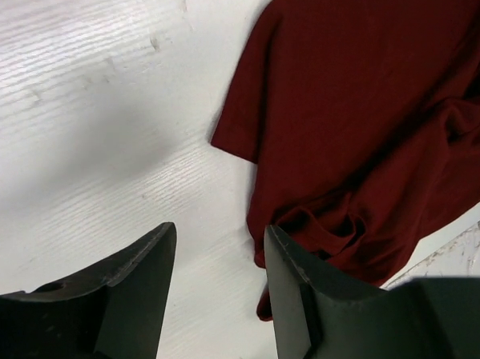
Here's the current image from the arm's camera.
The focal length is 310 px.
To bring the tool in line with the maroon cloth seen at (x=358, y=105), nudge it right.
The gripper's remaining advance to be level with the maroon cloth is 14.4 cm.
